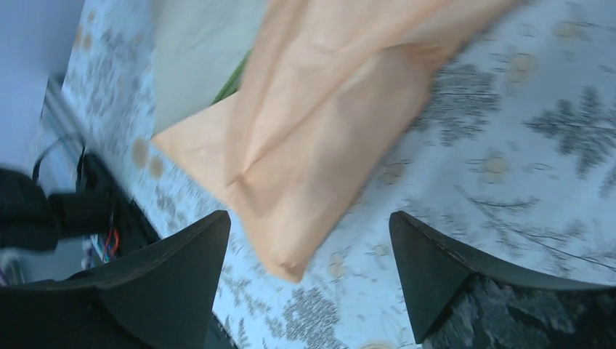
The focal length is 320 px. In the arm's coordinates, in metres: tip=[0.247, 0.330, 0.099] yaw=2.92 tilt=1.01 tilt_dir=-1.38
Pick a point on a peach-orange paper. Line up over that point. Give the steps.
Peach-orange paper: at (283, 147)
Going straight down, the gripper lands at: (379, 204)
Gap right in the image ≈ -0.053 m
Gap up in the image ≈ 0.041 m
Image right, in the arm's axes = (cos(yaw), sin(yaw)) = (cos(2.92), sin(2.92)) = (-0.976, 0.220)
Image up, in the arm's axes = (-sin(yaw), cos(yaw)) = (-0.220, -0.976)
Move = gap right · image right + gap up · image up = -0.053 · (-0.976, 0.220) + 0.041 · (-0.220, -0.976) = (0.043, -0.052) m
Goal = tip + move = (0.247, 0.330) + (0.043, -0.052) = (0.290, 0.278) m
Length of the move = √(0.043² + (-0.052)²) = 0.067 m
Lined up already (within 0.02 m)? 0.067 ≥ 0.02, so no
